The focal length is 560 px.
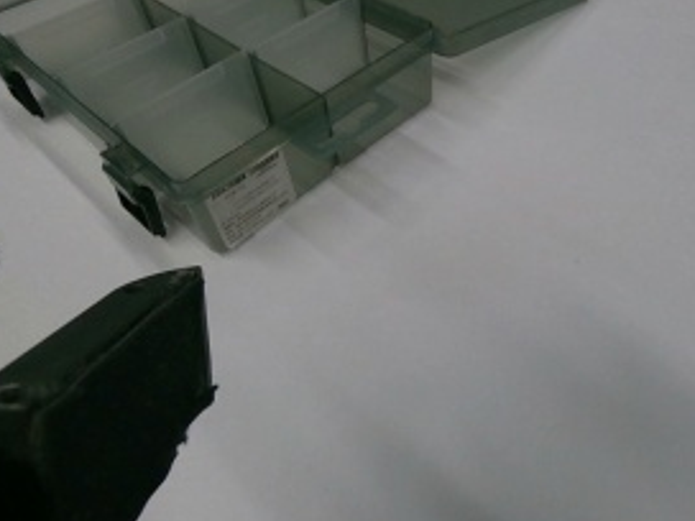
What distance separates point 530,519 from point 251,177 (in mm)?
145

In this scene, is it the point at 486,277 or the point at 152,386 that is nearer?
the point at 152,386

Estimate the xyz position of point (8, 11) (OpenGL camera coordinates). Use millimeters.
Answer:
(-167, 124, -296)

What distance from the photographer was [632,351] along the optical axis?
0.176m

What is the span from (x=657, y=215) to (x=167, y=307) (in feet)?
0.645

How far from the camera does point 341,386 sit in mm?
186

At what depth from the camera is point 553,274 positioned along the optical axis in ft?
0.654

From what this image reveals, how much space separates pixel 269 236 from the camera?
0.231 m

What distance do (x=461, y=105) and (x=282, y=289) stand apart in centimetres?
12.7

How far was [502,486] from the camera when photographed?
159 millimetres

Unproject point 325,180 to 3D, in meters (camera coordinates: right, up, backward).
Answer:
(-0.009, 0.035, -0.246)

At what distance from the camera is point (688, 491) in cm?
14.8

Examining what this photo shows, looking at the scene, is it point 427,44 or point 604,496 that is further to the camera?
point 427,44

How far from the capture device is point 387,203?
0.767ft

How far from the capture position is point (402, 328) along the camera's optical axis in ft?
0.643

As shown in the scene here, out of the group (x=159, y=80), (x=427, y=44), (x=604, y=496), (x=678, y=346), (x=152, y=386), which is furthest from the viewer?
(x=159, y=80)

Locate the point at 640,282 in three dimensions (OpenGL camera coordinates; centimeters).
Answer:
(10.7, -0.8, -19.1)

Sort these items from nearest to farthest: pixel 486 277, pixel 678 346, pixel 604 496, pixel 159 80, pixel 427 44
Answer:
pixel 604 496 < pixel 678 346 < pixel 486 277 < pixel 427 44 < pixel 159 80

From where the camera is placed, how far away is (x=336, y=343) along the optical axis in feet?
0.645

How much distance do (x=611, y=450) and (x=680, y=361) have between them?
0.133ft

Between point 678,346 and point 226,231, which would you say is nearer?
point 678,346

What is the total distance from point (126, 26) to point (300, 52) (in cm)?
10.7

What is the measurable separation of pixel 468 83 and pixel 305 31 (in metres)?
0.085
